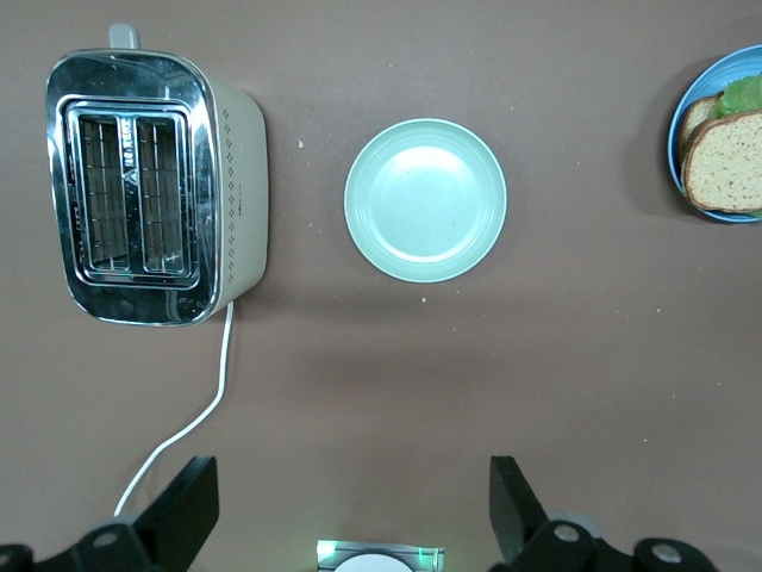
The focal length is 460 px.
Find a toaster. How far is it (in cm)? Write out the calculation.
Position in the image: (157, 148)
Endpoints: (157, 51), (157, 324)
Span in the image = 324 − 51 = 273 px
Physical span ≈ 24.2 cm
Depth = focal length × physical span / span in the image = 460 × 24.2 / 273 = 40.8 cm
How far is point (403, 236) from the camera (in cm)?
59.2
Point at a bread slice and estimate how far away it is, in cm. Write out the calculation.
Position in the image: (723, 160)
Endpoints: (722, 119), (722, 210)
Span in the image = 210 − 119 = 91 px
Physical span ≈ 10.1 cm
Depth = focal length × physical span / span in the image = 460 × 10.1 / 91 = 51.1 cm
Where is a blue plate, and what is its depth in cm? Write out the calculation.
Position in the image: (424, 196)
Endpoints: (367, 258), (483, 143)
Span in the image = √((483 − 367)² + (258 − 143)²) = 163 px
Physical span ≈ 19.8 cm
Depth = focal length × physical span / span in the image = 460 × 19.8 / 163 = 55.9 cm
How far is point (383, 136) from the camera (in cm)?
55.2
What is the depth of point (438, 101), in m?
0.561
